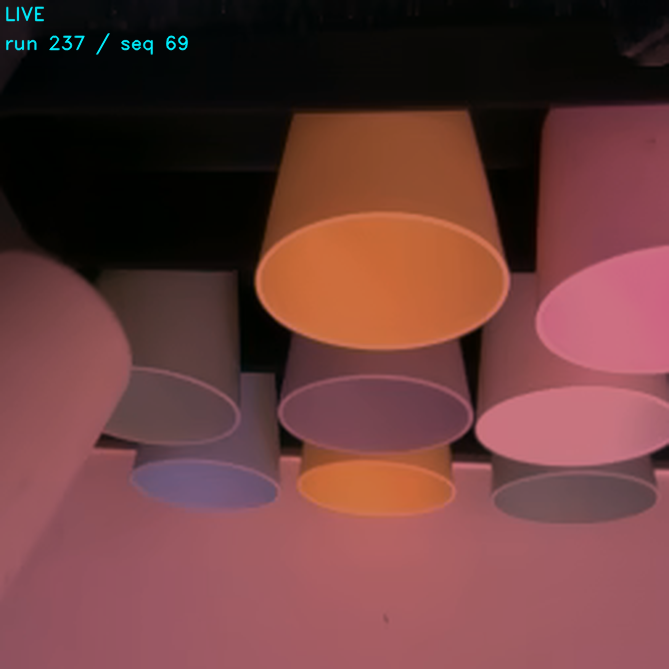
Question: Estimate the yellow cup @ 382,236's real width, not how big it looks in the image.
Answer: 69 millimetres wide.

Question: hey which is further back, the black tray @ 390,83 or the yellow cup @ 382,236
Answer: The yellow cup is the farther one.

